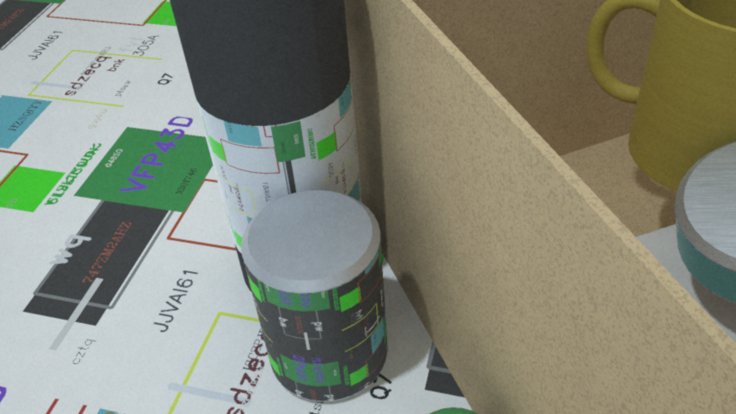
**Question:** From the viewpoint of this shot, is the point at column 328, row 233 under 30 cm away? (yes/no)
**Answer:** no

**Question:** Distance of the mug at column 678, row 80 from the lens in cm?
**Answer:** 37.4 cm

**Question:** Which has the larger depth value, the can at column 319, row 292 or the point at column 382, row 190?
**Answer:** the point at column 382, row 190

